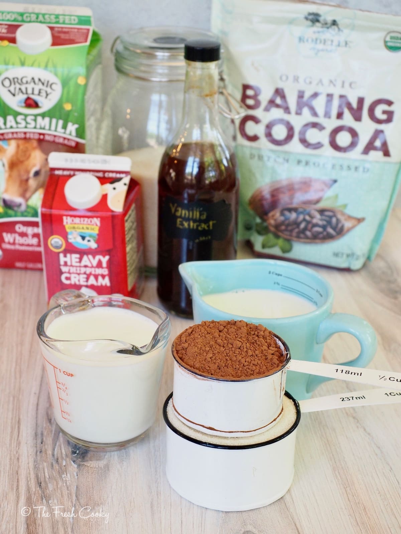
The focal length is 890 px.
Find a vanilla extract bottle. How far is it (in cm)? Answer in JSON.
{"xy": [195, 183], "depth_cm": 77.7}
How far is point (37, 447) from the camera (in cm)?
67.0
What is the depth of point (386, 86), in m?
0.84
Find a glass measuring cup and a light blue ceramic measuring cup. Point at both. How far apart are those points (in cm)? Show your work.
Glass measuring cup: pixel (104, 368), depth ~ 63.3 cm
Light blue ceramic measuring cup: pixel (286, 328), depth ~ 66.1 cm
Difference in the image plane ~ 13.5 cm
Depth difference = 66.1 - 63.3 = 2.8 cm
Straight-line distance = sqrt(difference in the image plane**2 + depth difference**2) = sqrt(13.5**2 + 2.8**2) = 13.8 cm
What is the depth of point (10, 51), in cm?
81.3
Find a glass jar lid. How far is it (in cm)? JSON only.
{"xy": [155, 52], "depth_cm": 82.2}
